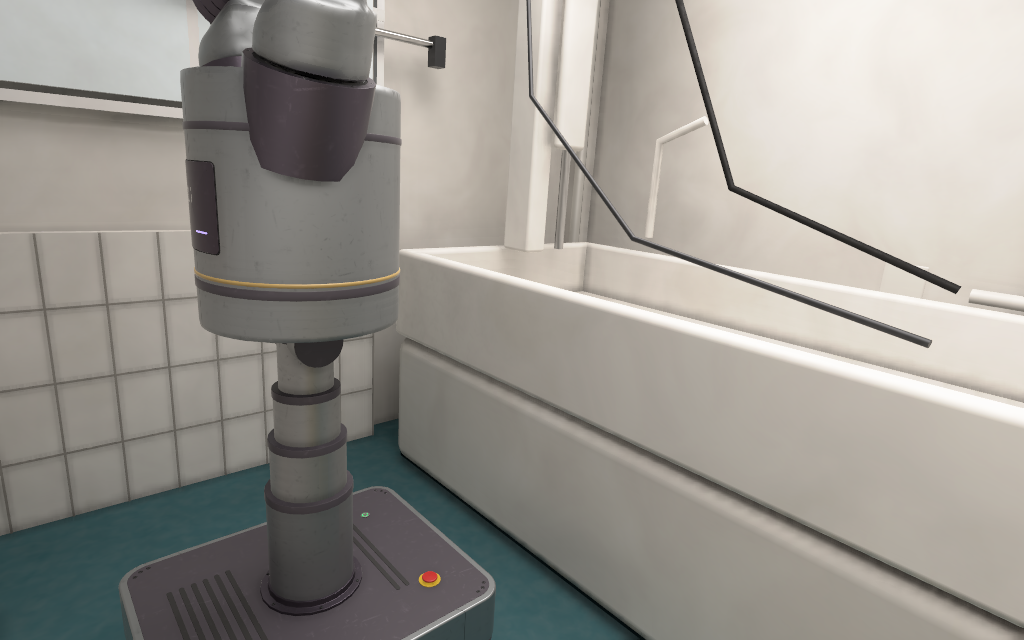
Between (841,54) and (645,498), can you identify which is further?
(841,54)

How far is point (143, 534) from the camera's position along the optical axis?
5.750ft

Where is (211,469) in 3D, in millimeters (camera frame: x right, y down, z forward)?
(-1096, 545, 2074)

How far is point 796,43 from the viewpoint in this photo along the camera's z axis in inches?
91.24

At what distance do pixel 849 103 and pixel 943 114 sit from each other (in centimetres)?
31.7

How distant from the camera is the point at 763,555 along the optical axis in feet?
3.817

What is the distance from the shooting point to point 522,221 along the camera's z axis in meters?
2.233

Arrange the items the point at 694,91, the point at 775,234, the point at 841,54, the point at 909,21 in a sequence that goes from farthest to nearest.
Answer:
the point at 694,91, the point at 775,234, the point at 841,54, the point at 909,21

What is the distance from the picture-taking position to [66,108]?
65.08 inches

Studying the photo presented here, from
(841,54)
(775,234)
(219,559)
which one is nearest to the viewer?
(219,559)

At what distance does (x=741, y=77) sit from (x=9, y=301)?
2.777 metres

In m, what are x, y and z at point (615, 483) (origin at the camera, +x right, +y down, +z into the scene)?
(0.263, 0.415, 1.443)

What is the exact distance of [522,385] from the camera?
1671mm

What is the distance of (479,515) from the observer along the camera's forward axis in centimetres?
195.3

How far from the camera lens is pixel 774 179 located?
96.28 inches

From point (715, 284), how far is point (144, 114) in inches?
80.84

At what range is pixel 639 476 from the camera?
1.382 meters

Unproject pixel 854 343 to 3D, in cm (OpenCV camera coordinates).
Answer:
(115.1, 7.9, 191.1)

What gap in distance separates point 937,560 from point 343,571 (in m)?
1.079

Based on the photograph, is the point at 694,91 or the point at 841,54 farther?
the point at 694,91

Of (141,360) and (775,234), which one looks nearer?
(141,360)

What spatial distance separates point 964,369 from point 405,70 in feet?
7.272

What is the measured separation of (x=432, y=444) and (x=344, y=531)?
0.942 meters
